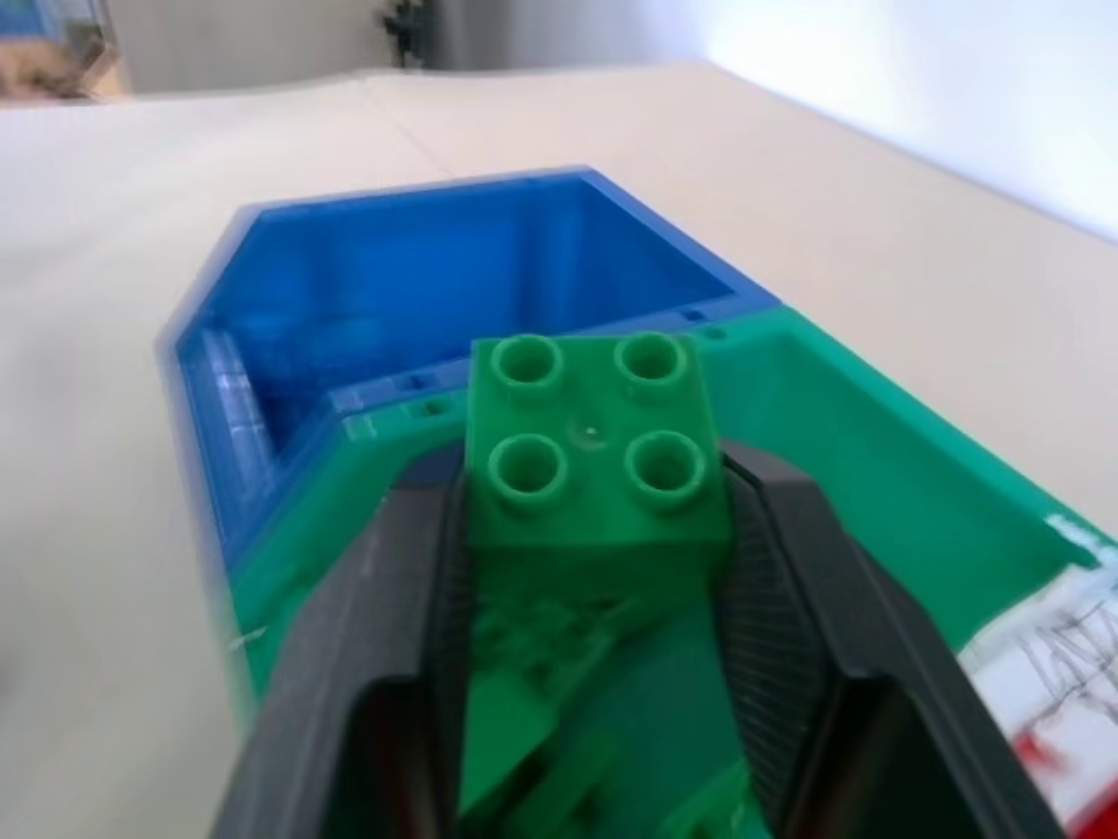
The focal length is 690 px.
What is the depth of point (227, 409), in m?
0.198
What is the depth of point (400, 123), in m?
0.599
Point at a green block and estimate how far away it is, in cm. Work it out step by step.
Position in the image: (591, 444)
Opposite edges: (594, 337), (601, 601)
Apparent size = sqrt((601 - 594)^2 + (601 - 337)^2) = 264 px
Real size: about 3.5 cm
Distance = focal length * real size / apparent size = 690 * 3.5 / 264 = 9.1 cm
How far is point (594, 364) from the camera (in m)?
0.092
